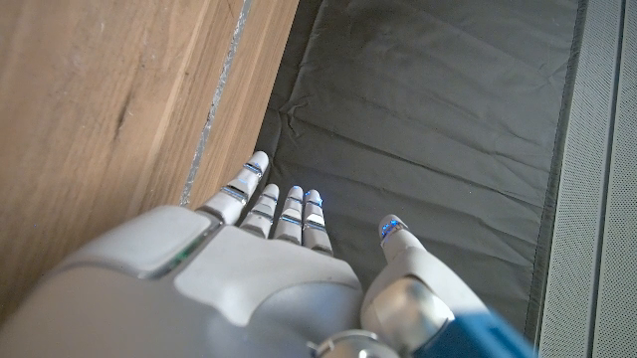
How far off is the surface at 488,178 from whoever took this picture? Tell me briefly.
Depth: 609 millimetres.

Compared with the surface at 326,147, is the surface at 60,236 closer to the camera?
yes

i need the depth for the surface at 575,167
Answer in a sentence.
The surface at 575,167 sits about 637 millimetres away.

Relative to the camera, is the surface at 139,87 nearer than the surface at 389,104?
yes

